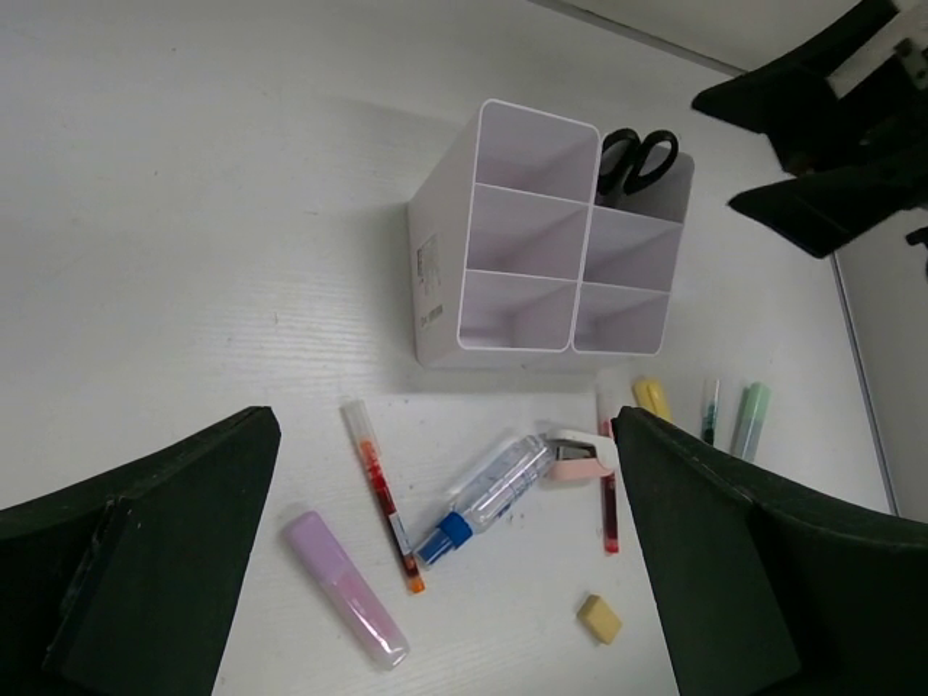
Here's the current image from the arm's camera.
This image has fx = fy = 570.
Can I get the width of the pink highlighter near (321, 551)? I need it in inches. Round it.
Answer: 1 in
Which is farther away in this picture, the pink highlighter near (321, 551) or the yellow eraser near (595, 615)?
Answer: the yellow eraser
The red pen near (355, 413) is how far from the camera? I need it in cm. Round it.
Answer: 40 cm
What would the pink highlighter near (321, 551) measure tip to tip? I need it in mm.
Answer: 120 mm
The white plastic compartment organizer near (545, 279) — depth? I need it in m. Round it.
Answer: 0.40 m
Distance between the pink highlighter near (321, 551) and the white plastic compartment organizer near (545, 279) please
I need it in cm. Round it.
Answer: 23 cm
